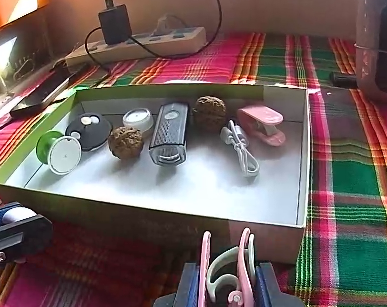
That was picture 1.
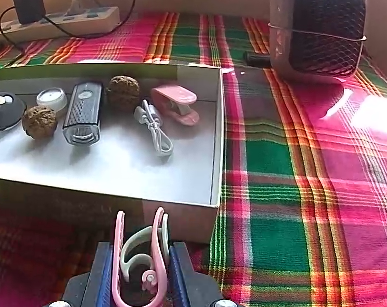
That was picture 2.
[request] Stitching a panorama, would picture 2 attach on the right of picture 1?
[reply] yes
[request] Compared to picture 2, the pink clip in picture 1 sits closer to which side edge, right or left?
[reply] right
